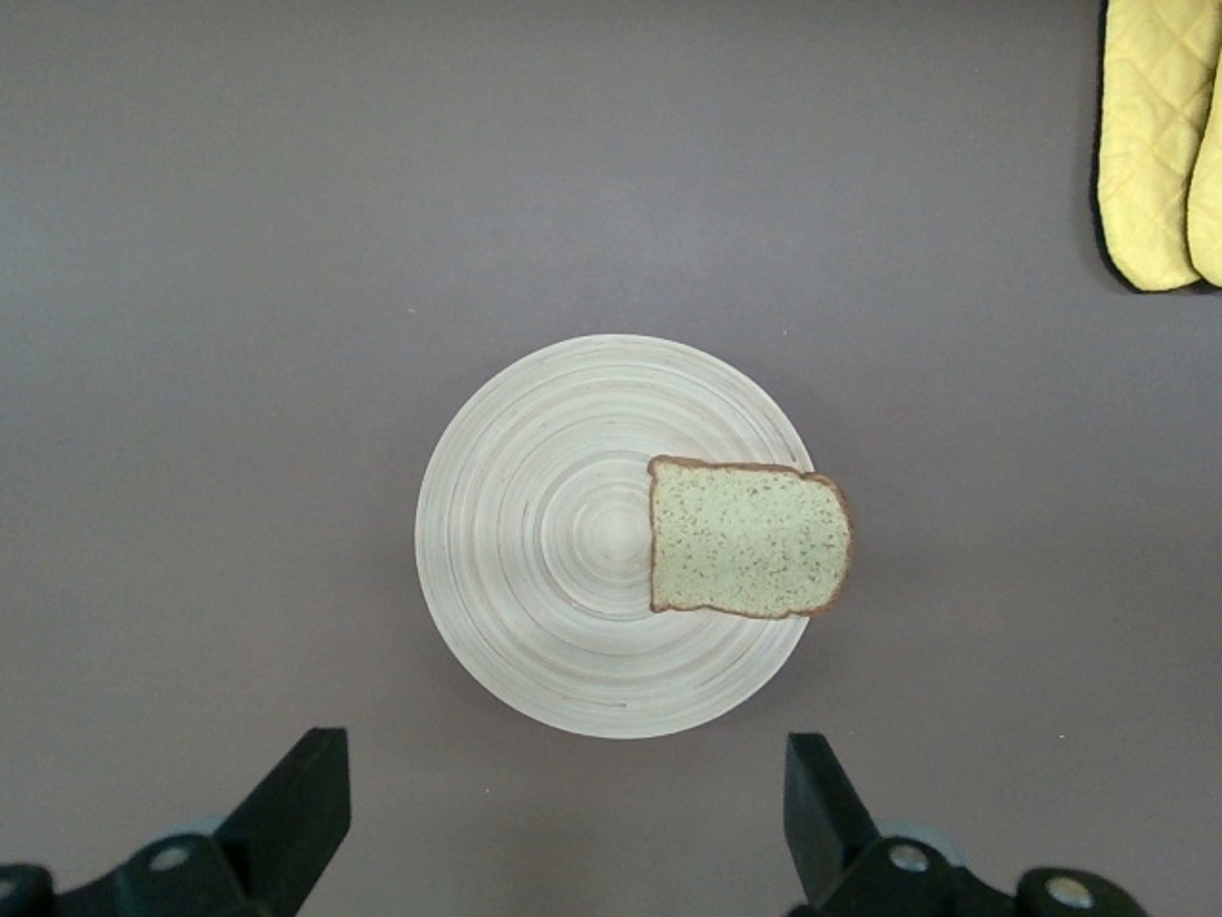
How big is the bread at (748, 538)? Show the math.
True span ≈ 13.9 cm
Edges: (653, 532), (851, 546)
Span in pixels = √((851 − 653)² + (546 − 532)²) = 198 px
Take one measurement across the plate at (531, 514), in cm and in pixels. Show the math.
True span ≈ 29.9 cm
Edges: (605, 735), (620, 334)
Span in pixels = √((620 − 605)² + (735 − 334)²) = 401 px
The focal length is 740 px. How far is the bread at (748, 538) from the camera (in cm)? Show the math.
Depth = focal length × true span / span in pixels = 740 × 13.9 / 198 = 51.9 cm
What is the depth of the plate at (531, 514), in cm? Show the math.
Depth = focal length × true span / span in pixels = 740 × 29.9 / 401 = 55.2 cm
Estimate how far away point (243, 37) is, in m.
0.54
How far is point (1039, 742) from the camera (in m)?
0.57
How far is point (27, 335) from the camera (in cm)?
57.3
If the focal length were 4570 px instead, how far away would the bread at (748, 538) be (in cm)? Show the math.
Depth = focal length × true span / span in pixels = 4570 × 13.9 / 198 = 320.8 cm
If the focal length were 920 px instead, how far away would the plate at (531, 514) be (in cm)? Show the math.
Depth = focal length × true span / span in pixels = 920 × 29.9 / 401 = 68.6 cm
